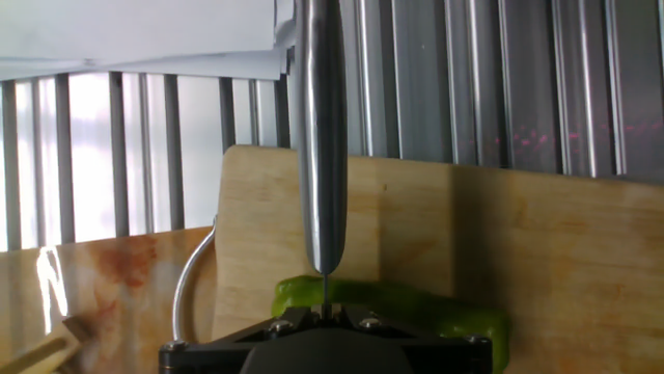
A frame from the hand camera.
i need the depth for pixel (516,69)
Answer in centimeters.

Pixel (516,69) sits about 33.9 centimeters away.

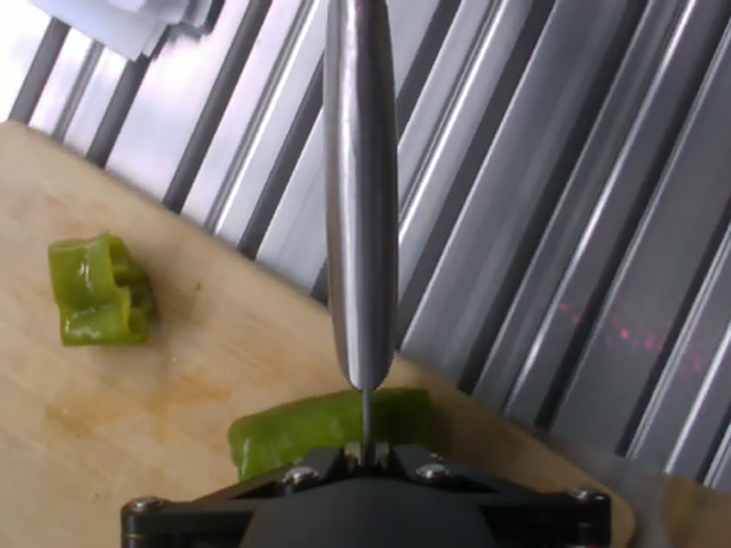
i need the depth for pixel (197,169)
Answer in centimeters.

Pixel (197,169) sits about 32.1 centimeters away.

